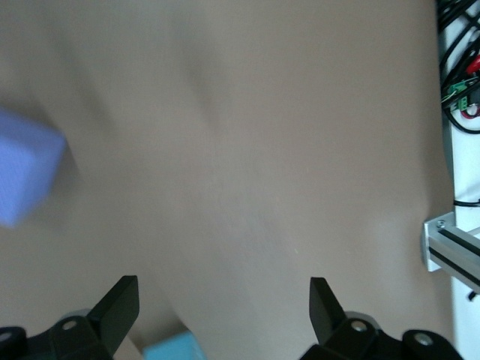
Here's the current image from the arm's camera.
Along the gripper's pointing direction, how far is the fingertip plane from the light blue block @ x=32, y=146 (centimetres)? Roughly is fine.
The gripper's remaining advance to be level with the light blue block @ x=32, y=146 is 5 centimetres.
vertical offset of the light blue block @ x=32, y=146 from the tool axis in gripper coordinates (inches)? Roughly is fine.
In gripper coordinates, the vertical correction needed to align with the light blue block @ x=32, y=146 is 3 inches up.
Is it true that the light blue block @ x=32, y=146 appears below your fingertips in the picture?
No.
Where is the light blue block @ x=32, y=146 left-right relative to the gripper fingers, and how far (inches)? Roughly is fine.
Measured sideways from the fingers, the position of the light blue block @ x=32, y=146 is 6 inches left.
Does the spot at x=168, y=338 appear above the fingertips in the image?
No.
